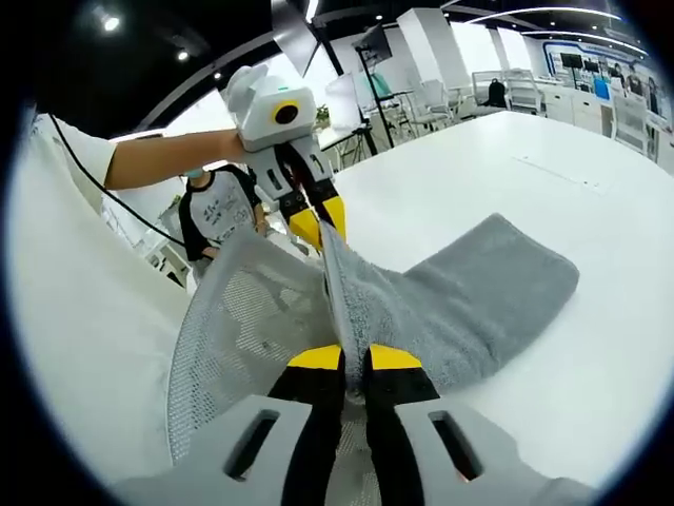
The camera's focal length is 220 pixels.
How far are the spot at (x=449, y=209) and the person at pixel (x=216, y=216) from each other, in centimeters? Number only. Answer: 99.5
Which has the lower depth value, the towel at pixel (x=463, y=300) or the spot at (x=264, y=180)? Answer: spot at (x=264, y=180)
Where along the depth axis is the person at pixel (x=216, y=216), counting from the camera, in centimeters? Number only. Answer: 93.9
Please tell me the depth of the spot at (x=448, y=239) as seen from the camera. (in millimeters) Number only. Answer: 354
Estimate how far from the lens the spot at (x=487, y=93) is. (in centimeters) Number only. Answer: 193.0
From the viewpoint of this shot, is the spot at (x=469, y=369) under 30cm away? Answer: yep
